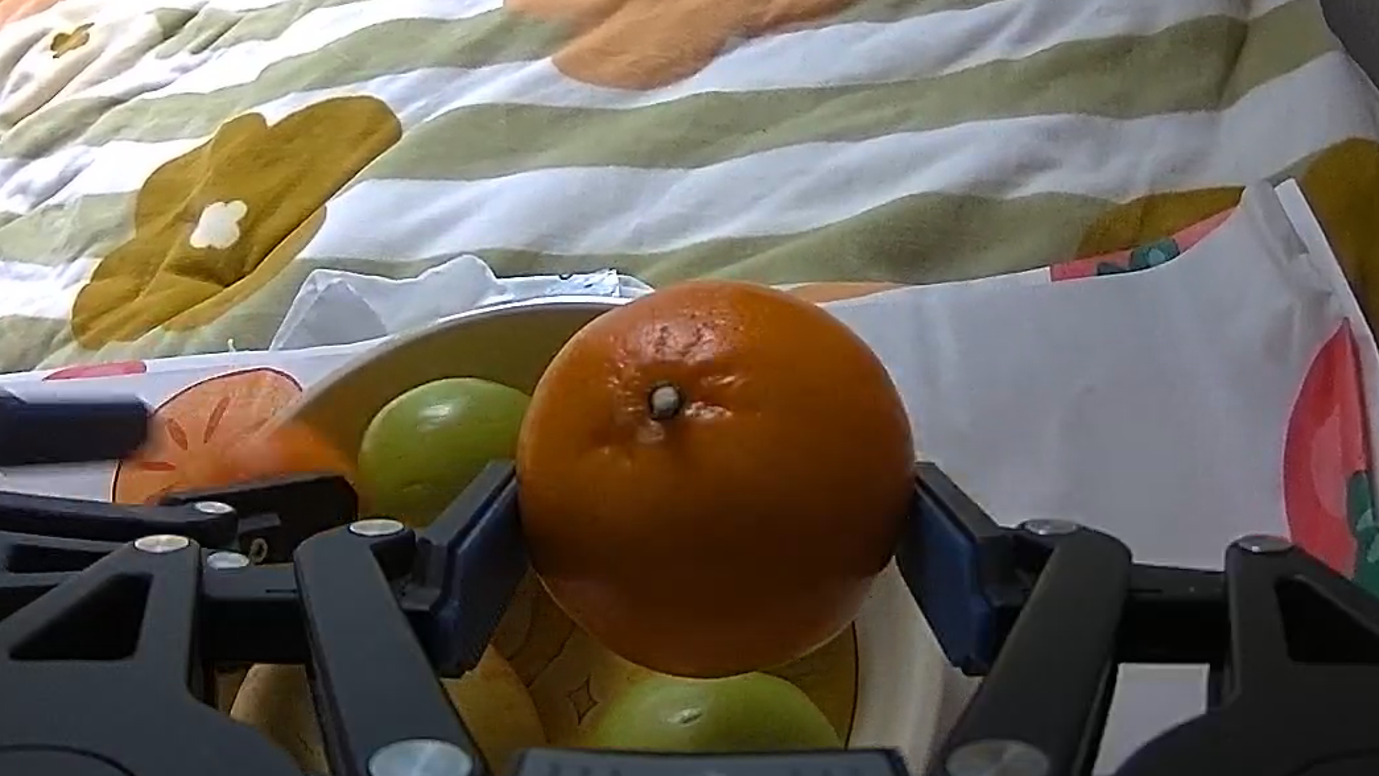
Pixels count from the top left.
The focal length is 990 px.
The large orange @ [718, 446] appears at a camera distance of 11.3 cm.
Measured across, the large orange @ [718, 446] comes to 5.0 cm.
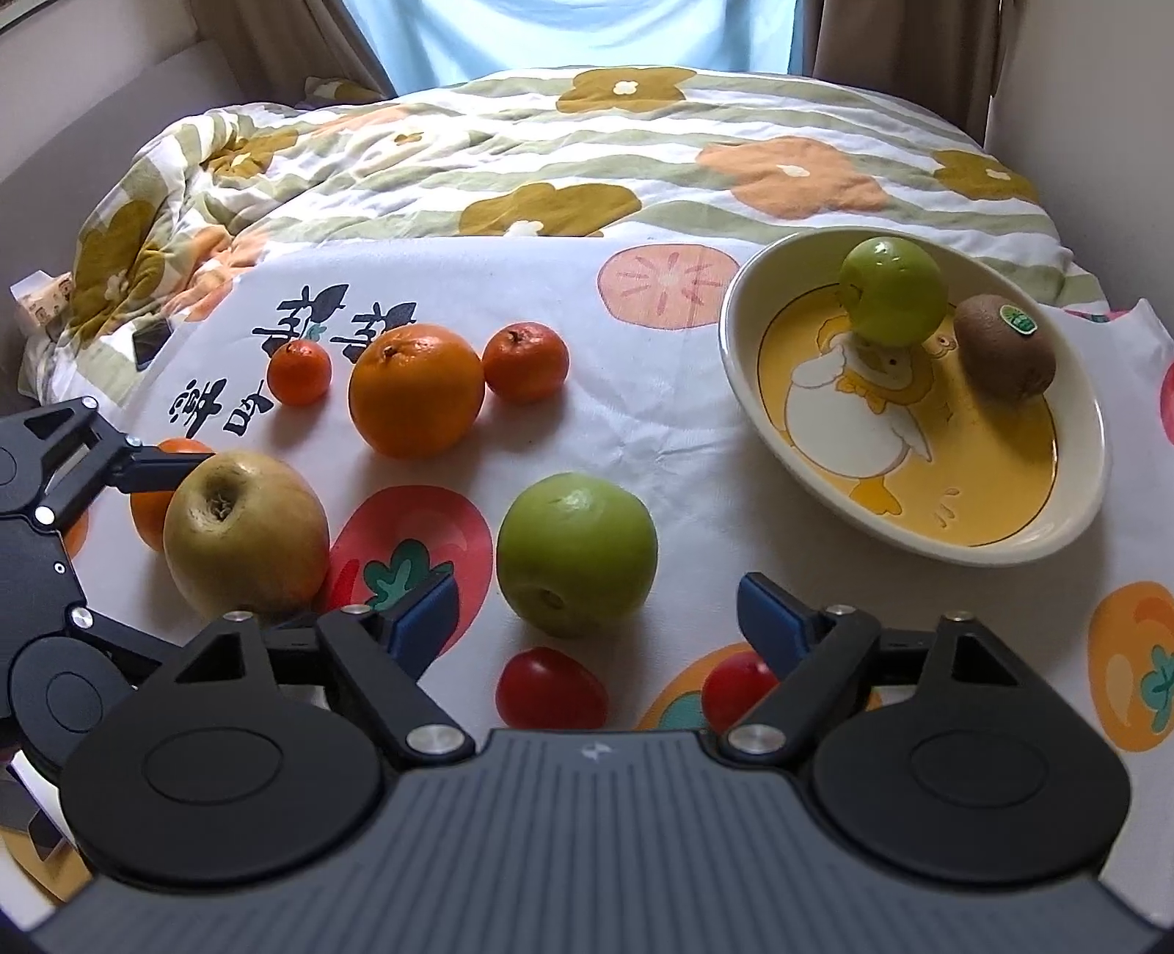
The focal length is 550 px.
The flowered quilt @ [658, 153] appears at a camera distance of 76.5 cm.
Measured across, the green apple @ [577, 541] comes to 5.0 cm.
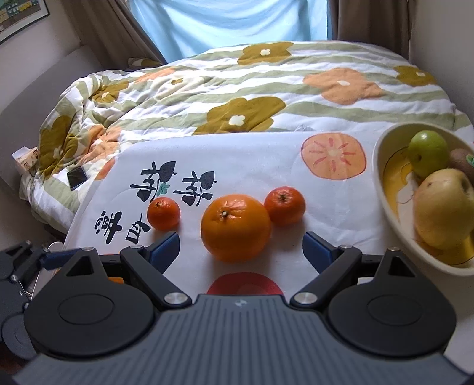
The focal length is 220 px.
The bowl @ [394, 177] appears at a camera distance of 20.5 cm.
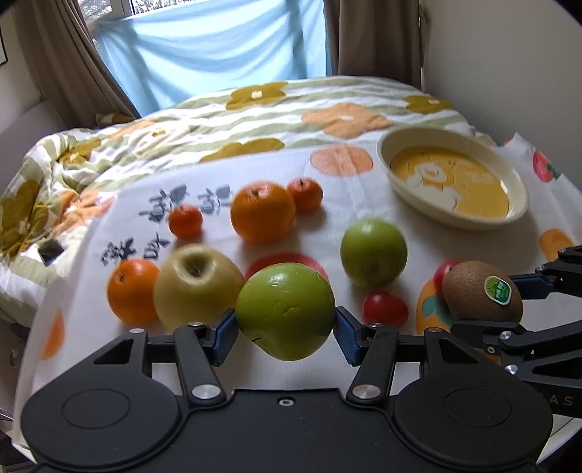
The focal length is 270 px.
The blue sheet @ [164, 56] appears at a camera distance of 114.2 cm.
